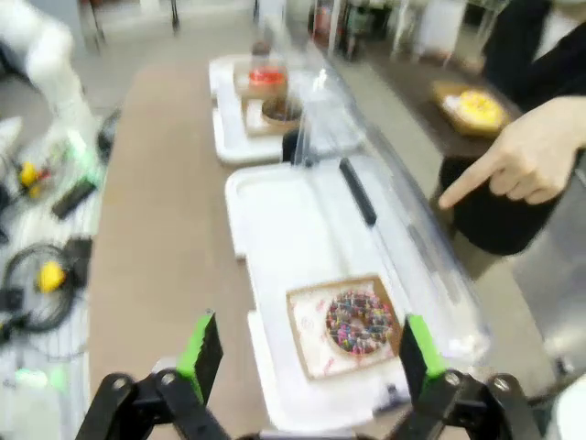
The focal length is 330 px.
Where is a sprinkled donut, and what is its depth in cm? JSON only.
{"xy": [359, 320], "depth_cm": 42.9}
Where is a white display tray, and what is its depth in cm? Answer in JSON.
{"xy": [302, 234], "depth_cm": 54.7}
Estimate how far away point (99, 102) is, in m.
2.24
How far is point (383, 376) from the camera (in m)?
0.41
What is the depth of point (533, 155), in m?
0.24
